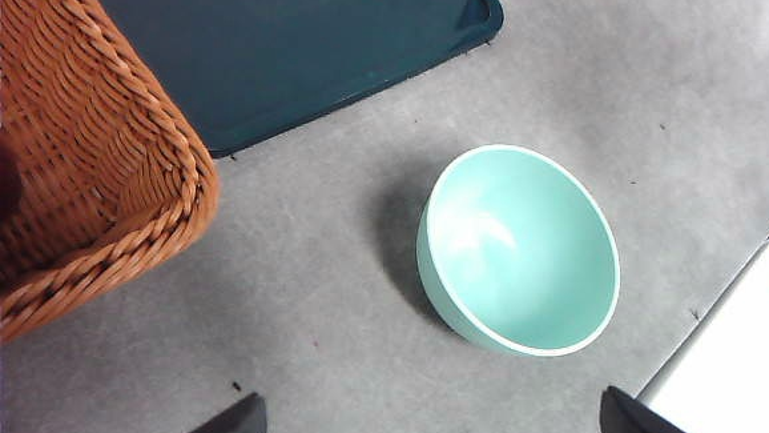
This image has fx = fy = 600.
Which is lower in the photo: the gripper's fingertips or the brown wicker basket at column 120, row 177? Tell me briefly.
In the photo, the gripper's fingertips appear lower than the brown wicker basket at column 120, row 177.
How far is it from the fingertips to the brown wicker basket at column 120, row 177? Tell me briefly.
0.21 m away.
